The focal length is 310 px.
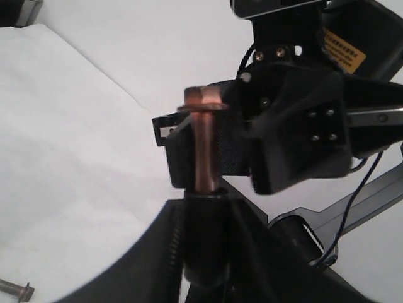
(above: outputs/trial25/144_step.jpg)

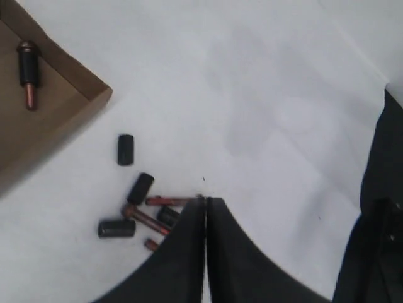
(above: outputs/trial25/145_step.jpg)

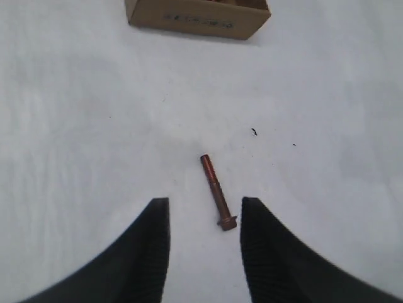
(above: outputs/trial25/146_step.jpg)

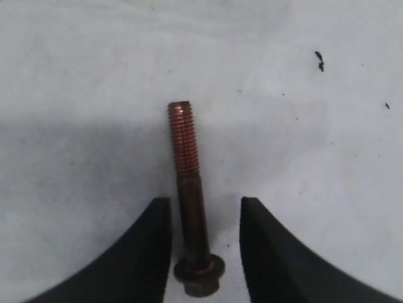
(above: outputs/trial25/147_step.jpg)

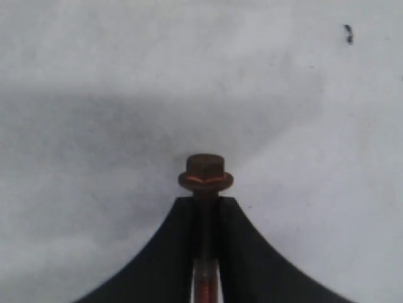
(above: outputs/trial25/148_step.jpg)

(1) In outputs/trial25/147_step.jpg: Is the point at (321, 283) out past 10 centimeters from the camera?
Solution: no
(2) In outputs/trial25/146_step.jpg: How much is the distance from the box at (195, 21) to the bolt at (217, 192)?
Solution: 17.5 centimeters
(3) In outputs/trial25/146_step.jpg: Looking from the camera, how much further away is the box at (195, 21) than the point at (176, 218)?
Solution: 5.2 centimeters
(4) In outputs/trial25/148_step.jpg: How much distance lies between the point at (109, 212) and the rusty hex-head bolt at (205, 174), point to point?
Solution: 4.3 centimeters
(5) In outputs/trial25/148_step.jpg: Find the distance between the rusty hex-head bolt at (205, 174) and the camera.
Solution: 10.6 centimeters
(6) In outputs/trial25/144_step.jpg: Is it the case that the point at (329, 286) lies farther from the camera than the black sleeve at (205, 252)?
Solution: no
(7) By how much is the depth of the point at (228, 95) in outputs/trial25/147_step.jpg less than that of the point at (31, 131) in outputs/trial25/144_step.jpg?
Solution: 37.1 centimeters
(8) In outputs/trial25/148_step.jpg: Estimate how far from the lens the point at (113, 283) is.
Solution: 6.5 centimeters
